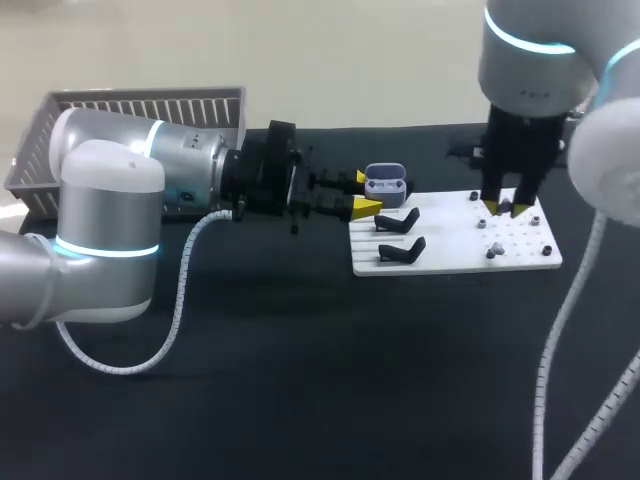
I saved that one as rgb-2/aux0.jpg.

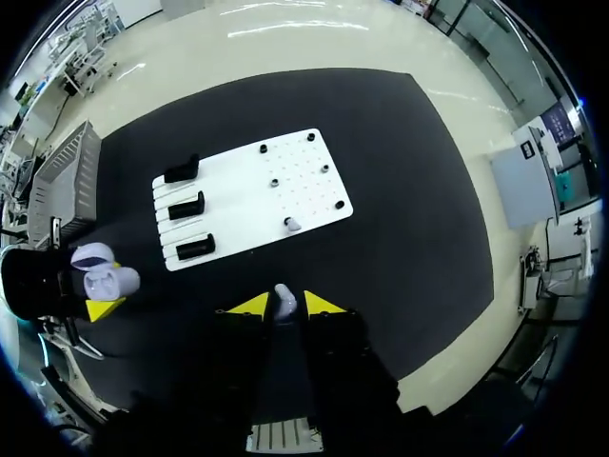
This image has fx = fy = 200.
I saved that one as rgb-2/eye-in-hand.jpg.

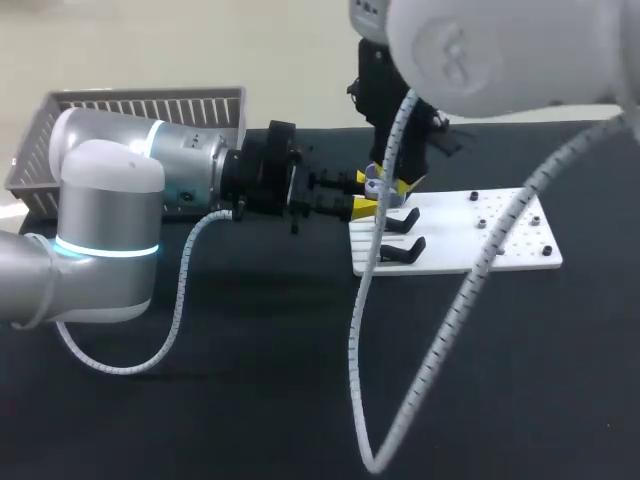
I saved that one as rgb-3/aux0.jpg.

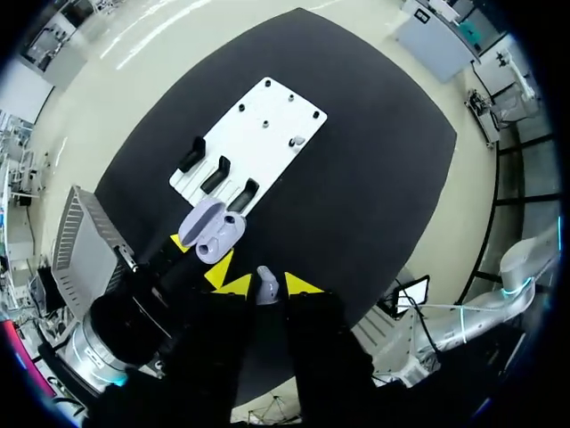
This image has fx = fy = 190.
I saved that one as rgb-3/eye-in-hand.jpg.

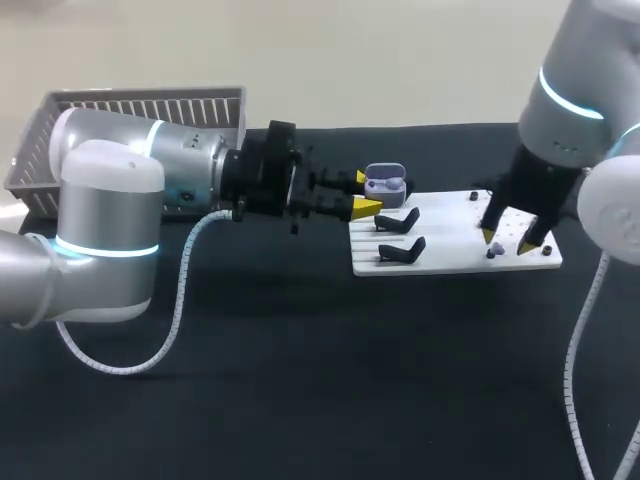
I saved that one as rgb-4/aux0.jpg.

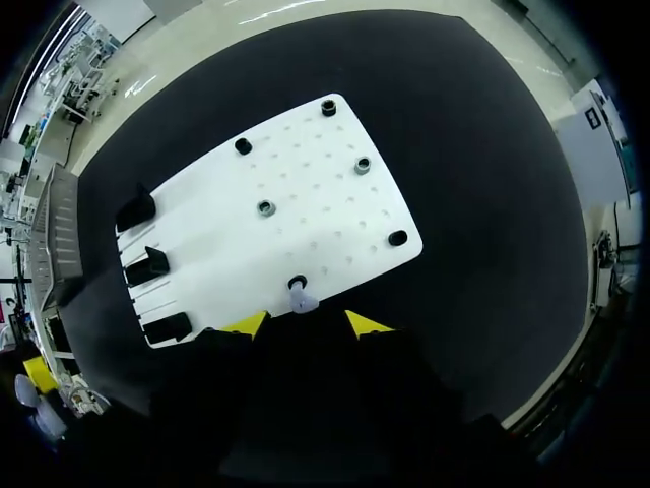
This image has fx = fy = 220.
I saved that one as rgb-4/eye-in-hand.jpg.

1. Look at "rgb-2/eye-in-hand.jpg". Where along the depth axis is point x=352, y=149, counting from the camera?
Point x=352, y=149 lies at roughly 32.1 cm from the camera.
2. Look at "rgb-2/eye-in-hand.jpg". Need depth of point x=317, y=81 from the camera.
Judging by eye, point x=317, y=81 is 34.9 cm from the camera.
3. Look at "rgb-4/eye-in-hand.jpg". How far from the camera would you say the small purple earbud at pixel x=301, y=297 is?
From where the picture was taken, the small purple earbud at pixel x=301, y=297 is about 13.2 cm away.
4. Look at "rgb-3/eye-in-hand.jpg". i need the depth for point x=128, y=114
The z-distance from the camera to point x=128, y=114 is 33.0 cm.
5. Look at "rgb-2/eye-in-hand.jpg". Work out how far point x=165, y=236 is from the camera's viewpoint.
Measured from the camera, point x=165, y=236 is 26.7 cm away.
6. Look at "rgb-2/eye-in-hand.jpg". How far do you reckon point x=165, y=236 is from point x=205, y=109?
The vector from point x=165, y=236 to point x=205, y=109 has a length of 24.8 cm.
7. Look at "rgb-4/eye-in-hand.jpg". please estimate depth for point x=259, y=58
The camera is separated from point x=259, y=58 by 18.6 cm.
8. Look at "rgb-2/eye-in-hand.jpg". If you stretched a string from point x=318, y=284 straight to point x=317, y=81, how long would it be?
Point x=318, y=284 and point x=317, y=81 are 39.5 cm apart.
